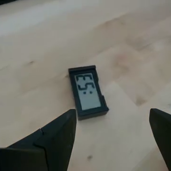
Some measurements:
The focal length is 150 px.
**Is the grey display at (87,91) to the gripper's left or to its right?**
Left for the grey display at (87,91).

